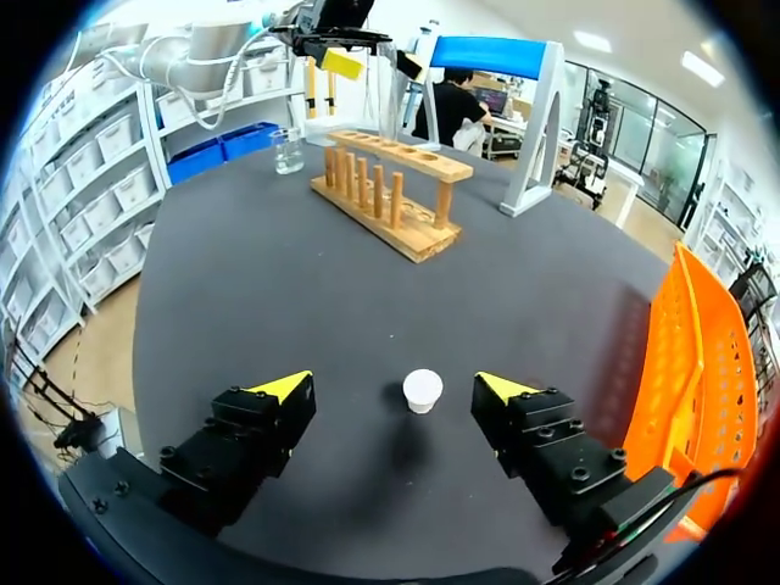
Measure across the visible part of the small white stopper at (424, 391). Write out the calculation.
Physical span ≈ 2.2 cm
Endpoints: (402, 391), (443, 391)
Span in pixels = 443 - 402 = 41 px
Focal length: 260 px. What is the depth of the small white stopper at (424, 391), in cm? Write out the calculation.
Depth = focal length * physical span / span in pixels = 260 * 2.2 / 41 = 14.0 cm
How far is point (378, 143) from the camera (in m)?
0.269
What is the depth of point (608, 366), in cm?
15.7
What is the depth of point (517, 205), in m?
0.314
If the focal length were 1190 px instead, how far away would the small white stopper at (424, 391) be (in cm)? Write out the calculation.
Depth = focal length * physical span / span in pixels = 1190 * 2.2 / 41 = 63.9 cm
